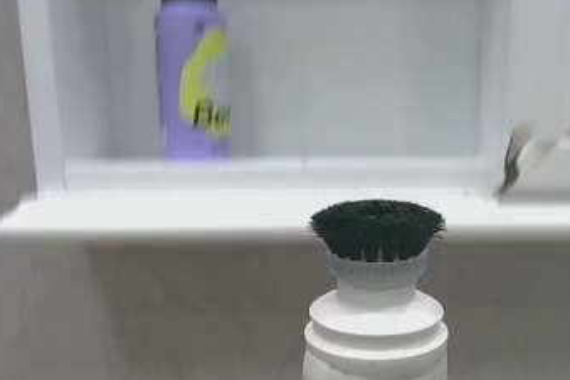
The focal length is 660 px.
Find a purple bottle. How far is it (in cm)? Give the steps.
Position in the image: (192, 27)
Opposite edges: (157, 58), (226, 56)
Span in pixels = sqrt((226 - 157)^2 + (58 - 56)^2) = 69 px
Physical span ≈ 4.5 cm
Depth = focal length * physical span / span in pixels = 660 * 4.5 / 69 = 43.0 cm
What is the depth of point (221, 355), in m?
0.518
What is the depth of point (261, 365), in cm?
52.0
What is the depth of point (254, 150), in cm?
48.0
